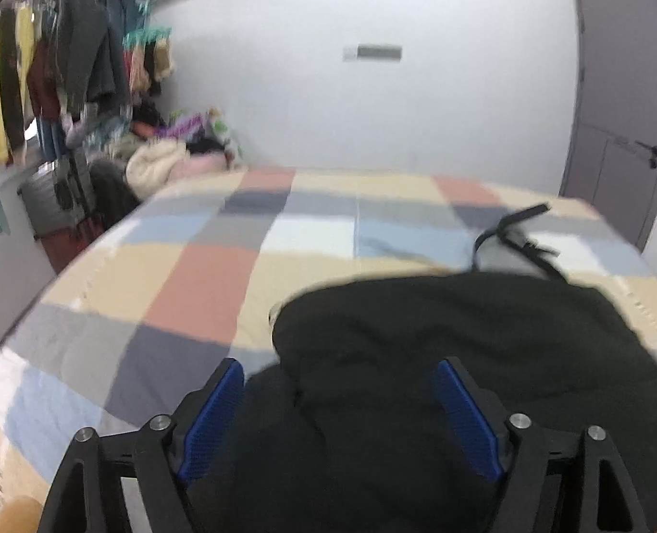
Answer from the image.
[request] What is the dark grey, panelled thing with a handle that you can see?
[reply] A door
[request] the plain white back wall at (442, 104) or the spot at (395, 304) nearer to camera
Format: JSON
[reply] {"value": "spot at (395, 304)"}
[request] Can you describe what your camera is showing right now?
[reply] My two gripper jaws with blue pads are in front of a black fabric item on a bed with a multicoloured checked cover, with hanging clothes, a white wall and a grey door behind.
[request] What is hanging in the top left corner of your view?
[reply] Clothes on hangers
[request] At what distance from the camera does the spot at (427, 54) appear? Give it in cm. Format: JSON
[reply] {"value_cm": 132.1}
